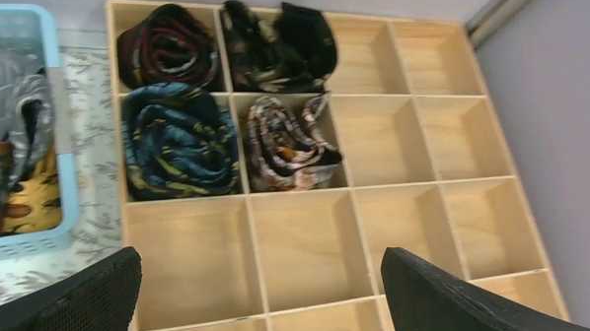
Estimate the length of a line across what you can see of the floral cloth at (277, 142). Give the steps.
Actual span: about 7.6 cm
Edges: (246, 144), (325, 141)
Span in the image = sqrt((325 - 246)^2 + (144 - 141)^2) = 79 px
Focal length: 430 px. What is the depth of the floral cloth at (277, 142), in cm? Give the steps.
Depth = focal length * actual span / span in the image = 430 * 7.6 / 79 = 41.4 cm
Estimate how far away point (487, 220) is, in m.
0.522
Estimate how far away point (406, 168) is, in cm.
51.2
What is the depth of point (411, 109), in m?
0.498
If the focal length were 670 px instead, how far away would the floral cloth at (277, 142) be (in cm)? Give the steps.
Depth = focal length * actual span / span in the image = 670 * 7.6 / 79 = 64.5 cm
